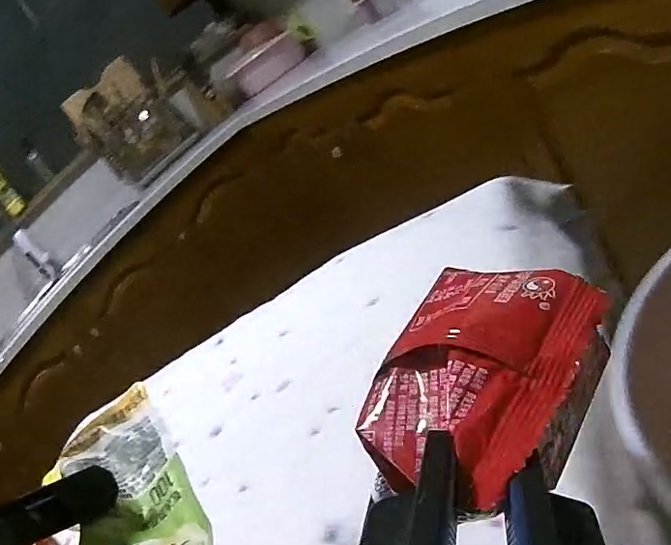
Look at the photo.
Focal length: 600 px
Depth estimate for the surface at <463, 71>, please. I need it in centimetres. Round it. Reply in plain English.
90 cm, roughly.
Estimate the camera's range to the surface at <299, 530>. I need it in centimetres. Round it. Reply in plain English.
Roughly 32 cm from the viewpoint.
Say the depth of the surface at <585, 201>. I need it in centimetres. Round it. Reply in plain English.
Close to 90 cm.
